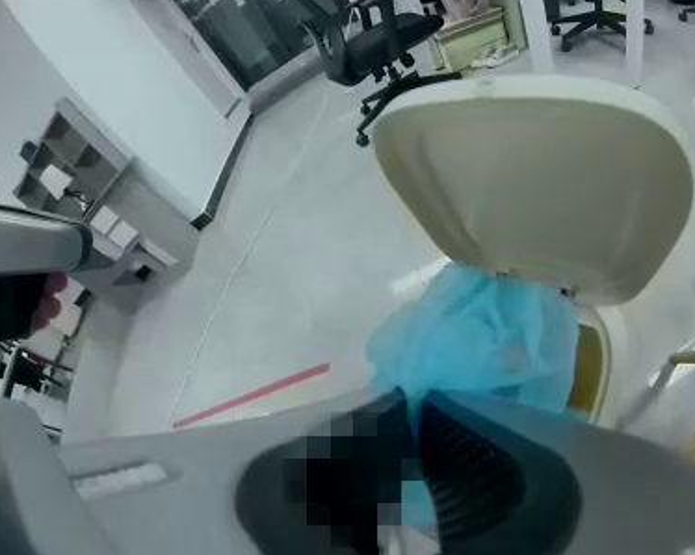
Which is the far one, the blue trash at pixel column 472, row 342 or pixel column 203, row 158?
Pixel column 203, row 158, I'd say.
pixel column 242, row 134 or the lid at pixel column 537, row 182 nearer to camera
The lid at pixel column 537, row 182 is closer.
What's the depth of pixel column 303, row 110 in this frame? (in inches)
I'd say 94.4 inches.
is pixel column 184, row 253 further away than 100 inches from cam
nope
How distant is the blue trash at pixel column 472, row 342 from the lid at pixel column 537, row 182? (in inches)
approx 3.4 inches
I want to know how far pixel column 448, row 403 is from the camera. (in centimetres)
Around 9.3 centimetres.
